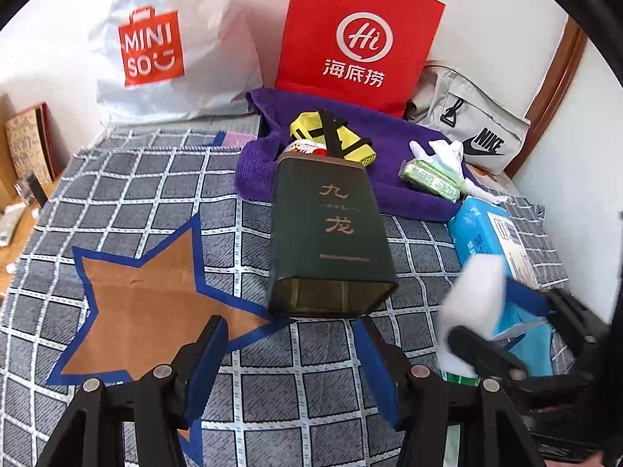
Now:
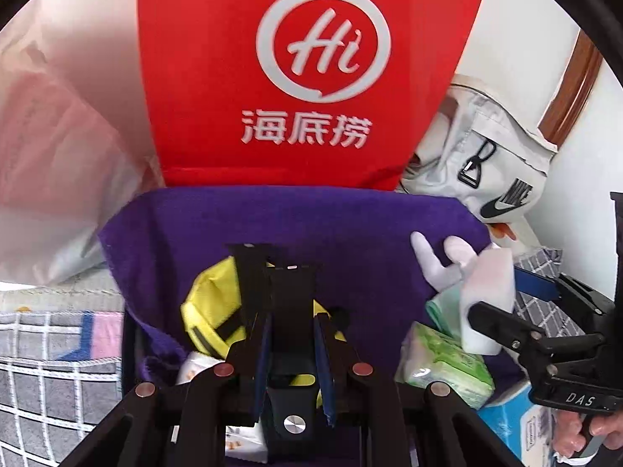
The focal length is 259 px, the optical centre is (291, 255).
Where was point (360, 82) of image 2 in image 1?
[378, 55]
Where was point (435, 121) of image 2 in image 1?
[424, 86]
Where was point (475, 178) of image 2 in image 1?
[452, 120]
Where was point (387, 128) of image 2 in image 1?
[391, 79]
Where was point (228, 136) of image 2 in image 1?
[316, 69]
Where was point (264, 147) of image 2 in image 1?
[332, 78]
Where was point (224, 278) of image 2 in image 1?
[314, 117]
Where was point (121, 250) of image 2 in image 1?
[260, 99]
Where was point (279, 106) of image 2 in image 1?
[342, 60]
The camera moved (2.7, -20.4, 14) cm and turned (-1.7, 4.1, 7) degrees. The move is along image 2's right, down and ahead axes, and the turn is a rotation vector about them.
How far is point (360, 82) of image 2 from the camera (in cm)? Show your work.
In image 1: (378, 55)
Lens distortion: too large to triangulate
Estimated depth ≈ 14.2 cm
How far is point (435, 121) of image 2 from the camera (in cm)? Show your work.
In image 1: (424, 86)
Lens distortion: too large to triangulate
Estimated depth ≈ 22.2 cm
